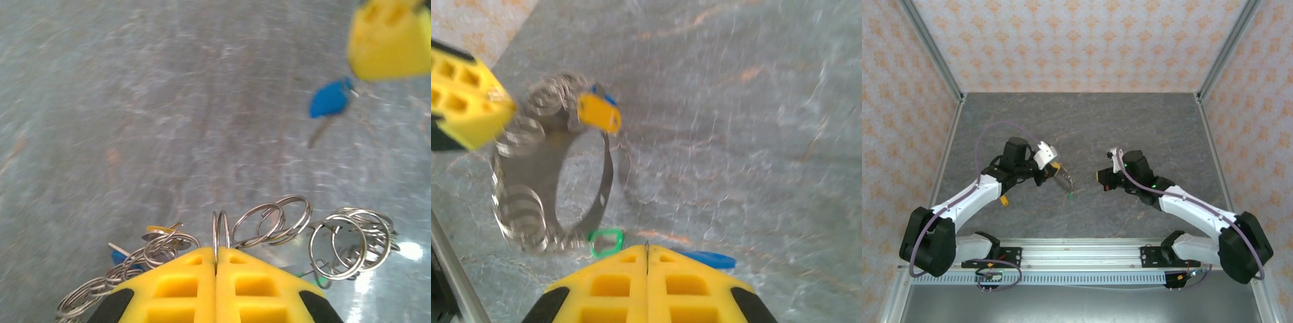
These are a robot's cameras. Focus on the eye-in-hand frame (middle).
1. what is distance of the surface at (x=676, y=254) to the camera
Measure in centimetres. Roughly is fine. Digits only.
8
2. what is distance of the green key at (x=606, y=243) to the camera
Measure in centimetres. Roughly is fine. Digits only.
25
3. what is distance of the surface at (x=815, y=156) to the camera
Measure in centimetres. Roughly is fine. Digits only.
20
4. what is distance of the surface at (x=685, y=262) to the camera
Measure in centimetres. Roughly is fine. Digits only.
8
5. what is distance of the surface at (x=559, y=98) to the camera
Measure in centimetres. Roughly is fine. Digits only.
18
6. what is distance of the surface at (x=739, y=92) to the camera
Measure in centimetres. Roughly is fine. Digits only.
25
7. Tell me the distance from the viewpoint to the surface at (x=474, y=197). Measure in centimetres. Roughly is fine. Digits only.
41
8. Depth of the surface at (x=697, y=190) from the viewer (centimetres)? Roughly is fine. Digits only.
23
